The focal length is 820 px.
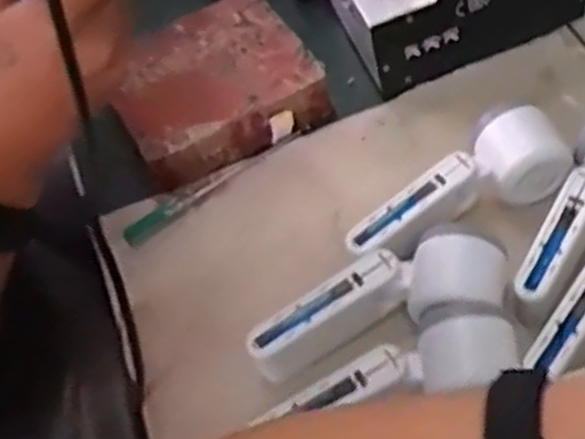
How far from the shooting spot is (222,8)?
65.8 centimetres

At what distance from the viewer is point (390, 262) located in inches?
20.03

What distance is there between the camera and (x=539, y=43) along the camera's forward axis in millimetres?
628

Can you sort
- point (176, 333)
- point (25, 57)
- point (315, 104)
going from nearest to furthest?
point (25, 57) < point (176, 333) < point (315, 104)

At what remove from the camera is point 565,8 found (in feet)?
2.02

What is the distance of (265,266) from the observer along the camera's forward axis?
58.6cm

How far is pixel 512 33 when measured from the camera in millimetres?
620

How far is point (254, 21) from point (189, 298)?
220 mm

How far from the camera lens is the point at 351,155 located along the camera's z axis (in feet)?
2.03

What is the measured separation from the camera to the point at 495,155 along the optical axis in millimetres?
540

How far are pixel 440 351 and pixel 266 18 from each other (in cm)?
31.0

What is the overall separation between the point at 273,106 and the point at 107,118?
11.4cm

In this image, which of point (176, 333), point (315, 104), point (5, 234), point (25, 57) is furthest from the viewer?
point (315, 104)

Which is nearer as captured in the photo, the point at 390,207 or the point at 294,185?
the point at 390,207

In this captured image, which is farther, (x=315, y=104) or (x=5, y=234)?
(x=315, y=104)

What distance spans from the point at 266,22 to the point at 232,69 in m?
0.05

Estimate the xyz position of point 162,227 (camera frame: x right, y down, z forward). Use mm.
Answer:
(-88, 5, 594)

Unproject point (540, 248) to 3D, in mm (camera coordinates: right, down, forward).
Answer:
(154, 19, 498)

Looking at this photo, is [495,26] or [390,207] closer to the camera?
[390,207]

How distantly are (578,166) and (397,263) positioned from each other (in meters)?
0.14

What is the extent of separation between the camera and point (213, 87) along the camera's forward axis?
626 mm

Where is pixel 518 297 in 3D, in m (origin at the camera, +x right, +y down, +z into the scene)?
(0.138, 0.048, 0.493)

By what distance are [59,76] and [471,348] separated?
0.857 feet
